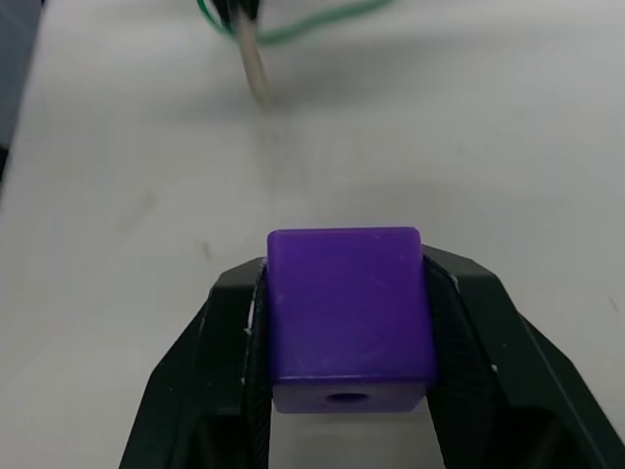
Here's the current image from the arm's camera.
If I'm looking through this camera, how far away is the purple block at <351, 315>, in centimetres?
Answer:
7.9 cm from the camera.
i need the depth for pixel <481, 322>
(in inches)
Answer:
I'd say 2.7 in.
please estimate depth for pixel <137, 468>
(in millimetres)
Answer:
Roughly 54 mm.
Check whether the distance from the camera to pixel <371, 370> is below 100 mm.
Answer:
yes
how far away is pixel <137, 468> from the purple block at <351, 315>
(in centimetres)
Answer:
It comes to 3.9 cm.
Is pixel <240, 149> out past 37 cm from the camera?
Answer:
no
